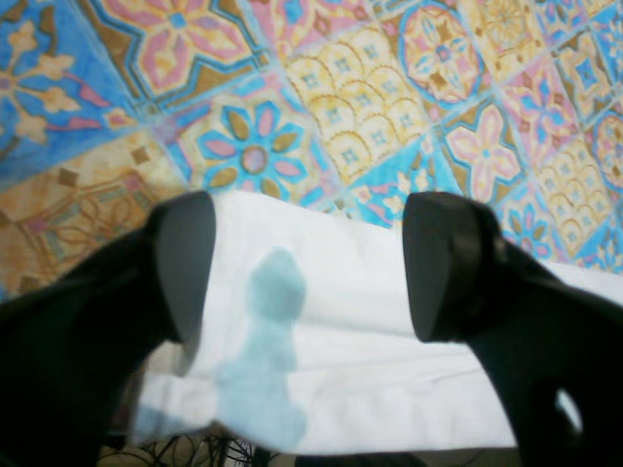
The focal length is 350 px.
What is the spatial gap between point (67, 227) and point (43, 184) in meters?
0.023

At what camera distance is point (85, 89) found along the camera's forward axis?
0.603 feet

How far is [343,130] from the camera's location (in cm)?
23.9

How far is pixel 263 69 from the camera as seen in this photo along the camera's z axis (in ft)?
0.722

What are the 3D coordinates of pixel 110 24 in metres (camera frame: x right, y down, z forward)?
(-0.107, -0.111, 0.190)

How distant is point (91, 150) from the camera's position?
0.598 ft

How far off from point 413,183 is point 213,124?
0.476 feet

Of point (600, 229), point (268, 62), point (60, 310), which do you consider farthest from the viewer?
point (600, 229)

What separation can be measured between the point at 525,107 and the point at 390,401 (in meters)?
0.279

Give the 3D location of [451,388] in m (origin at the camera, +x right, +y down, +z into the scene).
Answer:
(0.102, 0.112, 0.250)

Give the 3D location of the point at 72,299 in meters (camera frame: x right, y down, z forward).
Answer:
(-0.043, 0.012, 0.064)

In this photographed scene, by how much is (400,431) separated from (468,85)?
26.9 cm

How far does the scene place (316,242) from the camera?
216 millimetres

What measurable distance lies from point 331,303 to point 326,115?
0.123m

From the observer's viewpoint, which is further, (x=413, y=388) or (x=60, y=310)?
(x=413, y=388)

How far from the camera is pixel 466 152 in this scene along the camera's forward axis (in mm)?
282

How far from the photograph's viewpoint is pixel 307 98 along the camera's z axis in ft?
0.755

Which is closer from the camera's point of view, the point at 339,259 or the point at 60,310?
the point at 60,310

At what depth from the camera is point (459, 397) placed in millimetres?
252

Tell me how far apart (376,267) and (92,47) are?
20.1cm

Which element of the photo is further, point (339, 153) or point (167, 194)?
point (339, 153)

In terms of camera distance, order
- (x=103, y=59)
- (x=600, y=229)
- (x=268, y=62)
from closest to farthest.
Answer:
(x=103, y=59), (x=268, y=62), (x=600, y=229)

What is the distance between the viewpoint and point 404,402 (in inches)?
9.23
